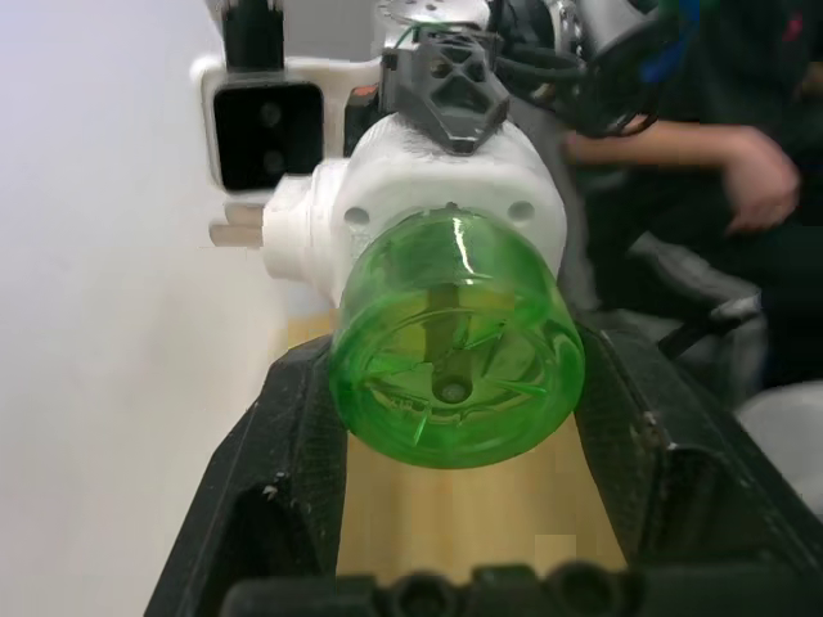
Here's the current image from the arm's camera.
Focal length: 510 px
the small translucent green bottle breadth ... 4.0 cm
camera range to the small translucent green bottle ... 8.2 cm
